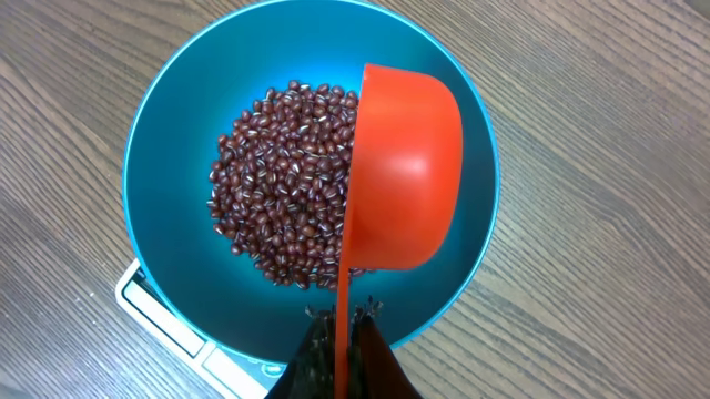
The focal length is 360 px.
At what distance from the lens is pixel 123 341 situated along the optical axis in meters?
0.253

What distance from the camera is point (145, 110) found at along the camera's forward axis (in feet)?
0.531

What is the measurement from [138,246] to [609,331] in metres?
0.298

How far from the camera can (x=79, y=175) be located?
0.264 metres

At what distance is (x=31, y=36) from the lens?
0.274 meters

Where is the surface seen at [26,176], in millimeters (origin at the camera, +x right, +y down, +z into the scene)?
(-242, -16, 264)

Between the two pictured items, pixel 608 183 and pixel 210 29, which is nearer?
pixel 210 29

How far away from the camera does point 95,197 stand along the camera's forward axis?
0.262 m

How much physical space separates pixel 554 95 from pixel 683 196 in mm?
117

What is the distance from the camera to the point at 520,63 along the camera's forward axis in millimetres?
267

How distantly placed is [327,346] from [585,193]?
0.842 feet

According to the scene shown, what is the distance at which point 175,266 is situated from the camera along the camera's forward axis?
171 mm

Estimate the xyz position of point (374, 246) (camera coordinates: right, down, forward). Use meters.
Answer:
(0.006, 0.013, 0.099)

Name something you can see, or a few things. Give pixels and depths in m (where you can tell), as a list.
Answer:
- beans (277, 190): 0.202 m
- scoop (405, 166)
- bowl (155, 144): 0.172 m

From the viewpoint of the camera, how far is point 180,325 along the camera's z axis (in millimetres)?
238

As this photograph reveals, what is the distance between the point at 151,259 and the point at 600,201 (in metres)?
0.287

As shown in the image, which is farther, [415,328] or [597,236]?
[597,236]

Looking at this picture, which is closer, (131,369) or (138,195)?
(138,195)
